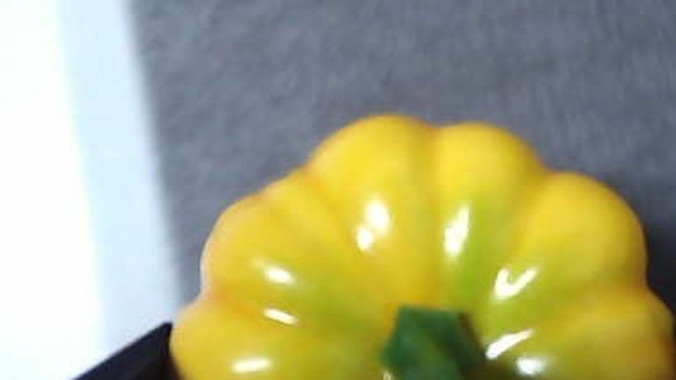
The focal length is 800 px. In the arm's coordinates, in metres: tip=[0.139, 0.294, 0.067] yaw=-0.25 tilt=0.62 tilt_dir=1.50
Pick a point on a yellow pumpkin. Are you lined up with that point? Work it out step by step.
Yellow pumpkin: at (428, 334)
Going straight down, the gripper lands at: (432, 347)
Error right in the picture ≈ 0.003 m
Error up in the picture ≈ 0.001 m
Picture right, in the arm's axes = (cos(yaw), sin(yaw)) = (cos(-0.25), sin(-0.25)) = (0.969, -0.247)
Picture up, in the arm's axes = (-sin(yaw), cos(yaw)) = (0.247, 0.969)
Move = error right × picture right + error up × picture up = 0.003 × (0.969, -0.247) + 0.001 × (0.247, 0.969) = (0.003, 0.000) m
Target = tip + move = (0.139, 0.294) + (0.003, 0.000) = (0.142, 0.294) m
Distance to move = √(0.003² + 0.000²) = 0.003 m
Lined up (within 0.02 m)? 0.003 < 0.02, so yes
